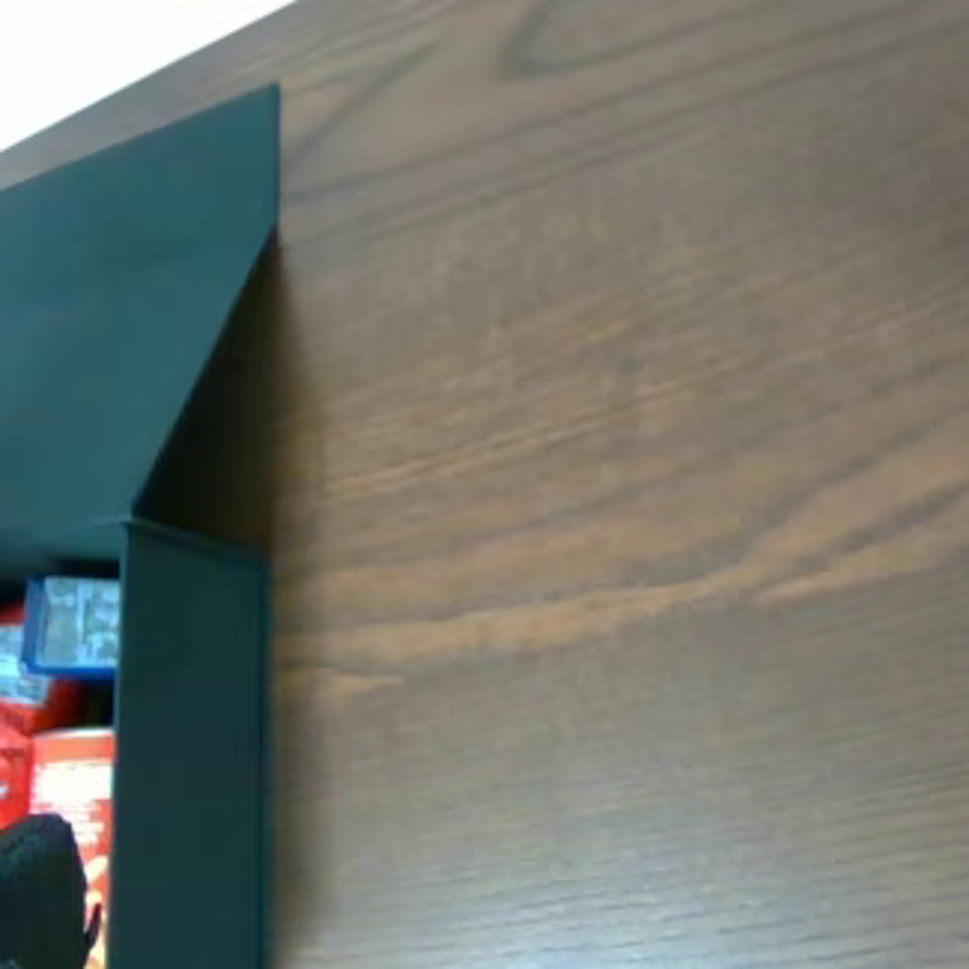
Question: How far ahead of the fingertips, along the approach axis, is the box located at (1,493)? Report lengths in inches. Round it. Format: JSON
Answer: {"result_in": 11}

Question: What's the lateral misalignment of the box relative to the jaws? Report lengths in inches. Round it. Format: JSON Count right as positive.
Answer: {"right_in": -9}

